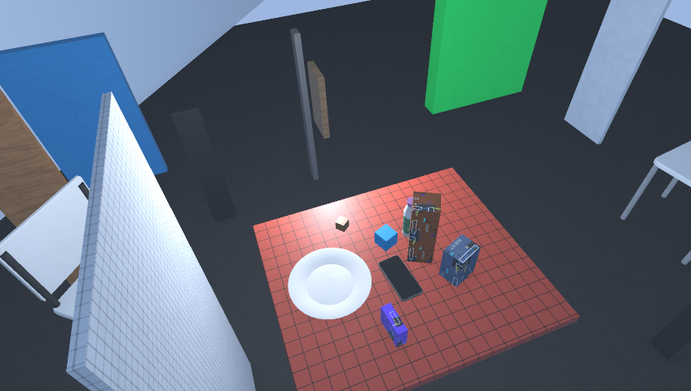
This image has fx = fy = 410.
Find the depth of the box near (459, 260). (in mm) 1071
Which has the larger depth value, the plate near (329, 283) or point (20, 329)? point (20, 329)
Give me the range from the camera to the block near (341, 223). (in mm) 1291
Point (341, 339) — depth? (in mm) 1053
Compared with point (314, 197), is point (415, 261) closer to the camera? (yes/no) yes
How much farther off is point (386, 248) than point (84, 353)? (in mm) 752
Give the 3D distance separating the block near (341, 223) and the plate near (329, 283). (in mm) 208
